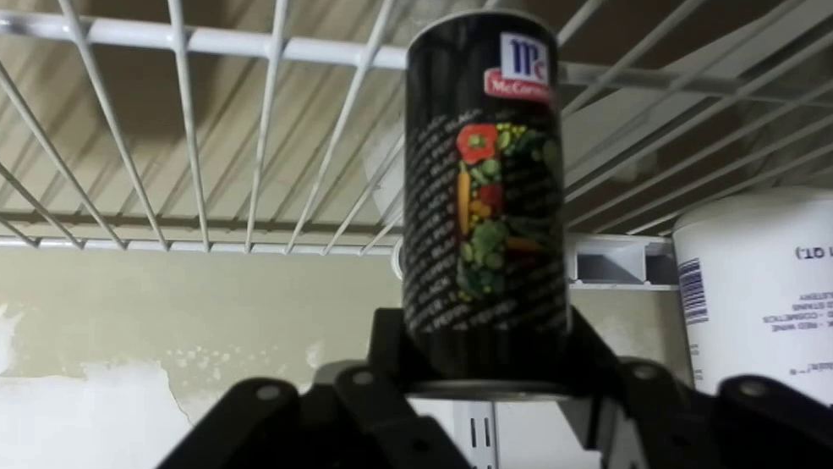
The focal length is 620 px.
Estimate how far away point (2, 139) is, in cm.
25.4
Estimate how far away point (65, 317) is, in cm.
39.6
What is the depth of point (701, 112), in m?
0.220
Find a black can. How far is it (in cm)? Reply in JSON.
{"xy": [485, 265], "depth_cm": 13.6}
